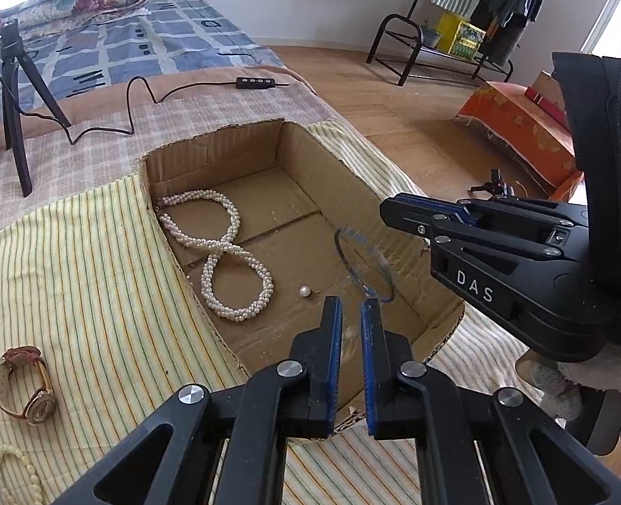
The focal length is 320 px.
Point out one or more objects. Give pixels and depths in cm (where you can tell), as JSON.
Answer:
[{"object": "looped pearl necklace", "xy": [226, 256]}, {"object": "loose pearl", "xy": [304, 292], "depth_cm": 26.2}, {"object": "thin blue bangle", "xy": [364, 268]}, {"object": "watch", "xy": [31, 386]}, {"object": "cardboard box", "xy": [364, 182]}]

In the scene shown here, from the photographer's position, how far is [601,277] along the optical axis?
72 mm

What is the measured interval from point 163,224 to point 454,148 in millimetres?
1328

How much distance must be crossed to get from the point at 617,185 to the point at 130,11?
3.903ft

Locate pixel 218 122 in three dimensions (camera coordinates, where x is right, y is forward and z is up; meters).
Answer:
(-0.129, 0.395, 0.173)

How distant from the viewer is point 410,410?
7.0 centimetres

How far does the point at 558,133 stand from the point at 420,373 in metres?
1.640

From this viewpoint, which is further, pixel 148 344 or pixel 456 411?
pixel 148 344

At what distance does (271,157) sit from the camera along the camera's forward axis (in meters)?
0.338

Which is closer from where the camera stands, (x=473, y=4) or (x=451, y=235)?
(x=451, y=235)

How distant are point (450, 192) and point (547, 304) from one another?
41.19 inches

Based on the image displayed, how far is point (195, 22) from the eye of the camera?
0.740m

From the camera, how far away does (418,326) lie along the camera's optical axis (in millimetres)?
266

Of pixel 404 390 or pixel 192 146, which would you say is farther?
pixel 192 146

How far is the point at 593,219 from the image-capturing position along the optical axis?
6.9cm

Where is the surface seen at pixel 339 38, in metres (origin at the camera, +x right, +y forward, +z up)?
(0.147, 1.675, 1.349)

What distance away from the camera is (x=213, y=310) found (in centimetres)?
23.6

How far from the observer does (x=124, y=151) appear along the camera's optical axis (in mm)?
322
